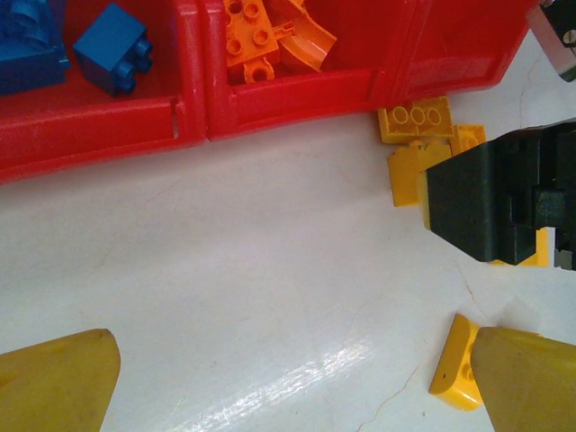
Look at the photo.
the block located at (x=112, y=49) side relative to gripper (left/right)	left
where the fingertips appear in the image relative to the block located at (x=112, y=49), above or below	below
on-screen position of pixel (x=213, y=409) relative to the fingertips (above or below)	below
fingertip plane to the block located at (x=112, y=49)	11.7 centimetres
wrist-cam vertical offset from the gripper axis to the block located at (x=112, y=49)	up by 7.1 centimetres
